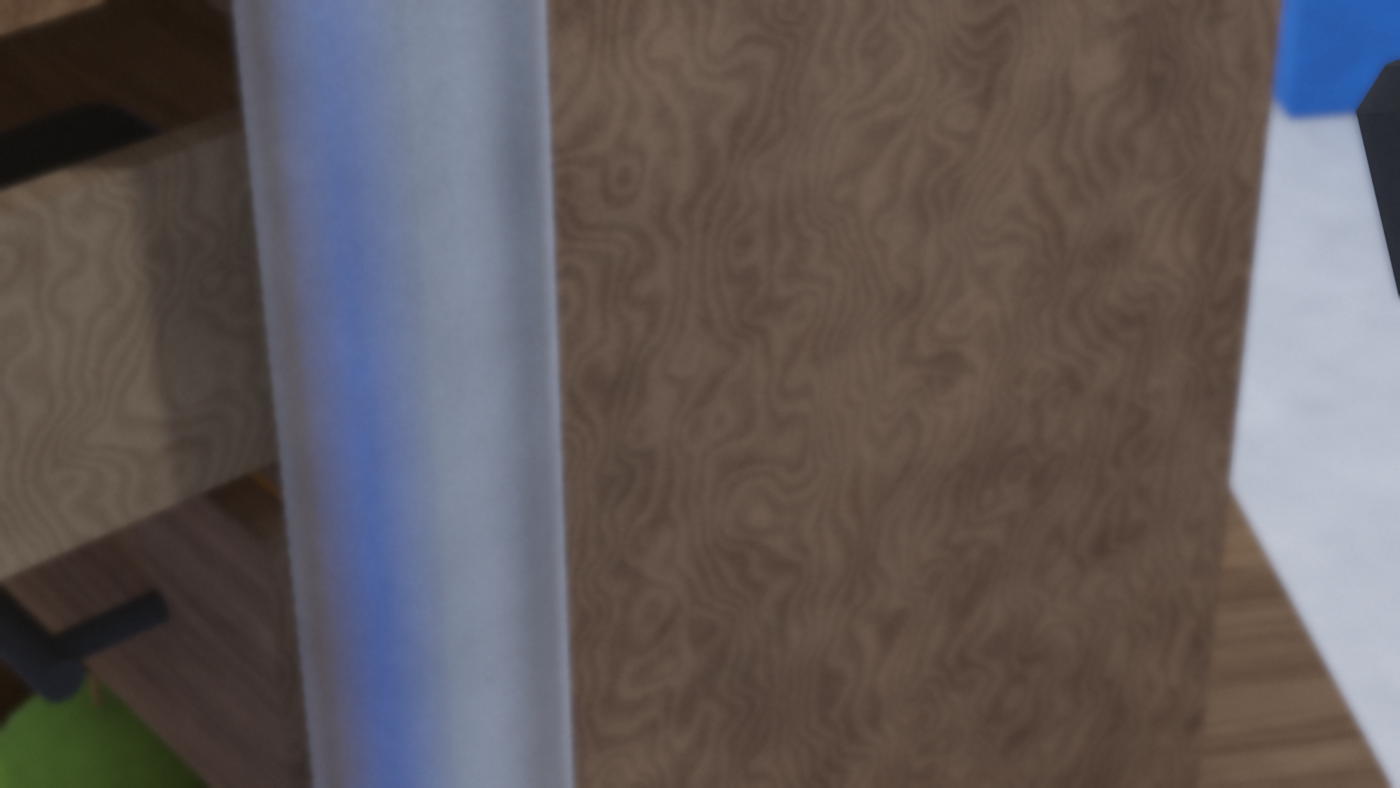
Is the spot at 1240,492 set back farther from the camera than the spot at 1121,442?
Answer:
Yes.
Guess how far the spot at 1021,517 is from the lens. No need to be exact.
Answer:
71 centimeters.
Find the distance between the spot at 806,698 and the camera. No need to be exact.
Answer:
68 centimeters.
